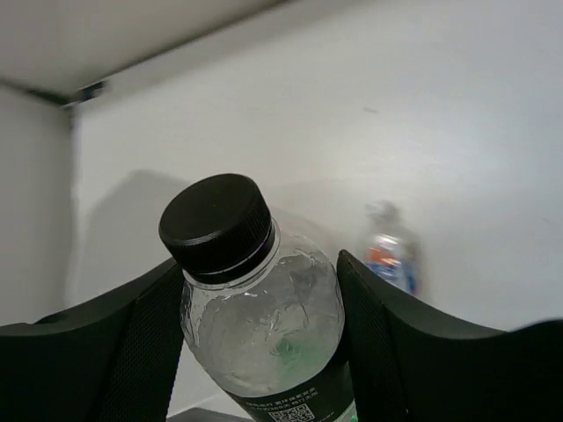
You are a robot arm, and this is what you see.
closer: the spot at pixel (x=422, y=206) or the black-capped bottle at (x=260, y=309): the black-capped bottle at (x=260, y=309)
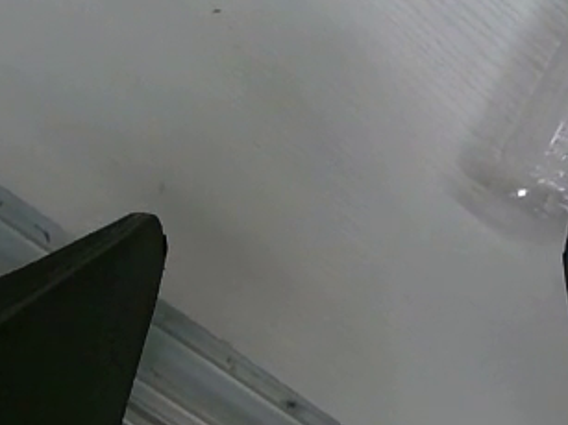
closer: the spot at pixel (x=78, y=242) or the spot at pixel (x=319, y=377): the spot at pixel (x=78, y=242)
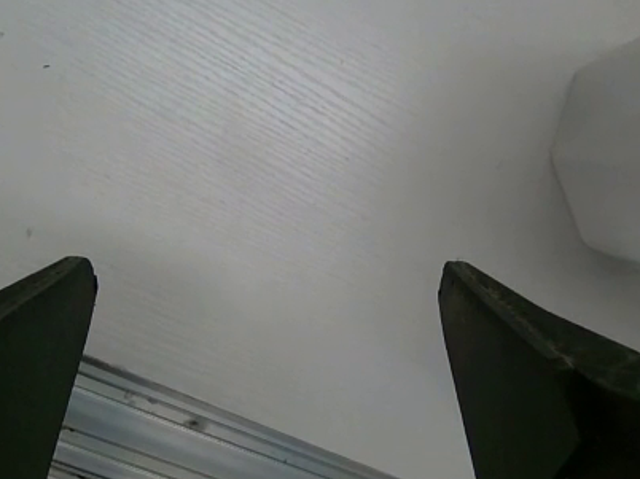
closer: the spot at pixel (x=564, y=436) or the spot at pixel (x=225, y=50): the spot at pixel (x=564, y=436)
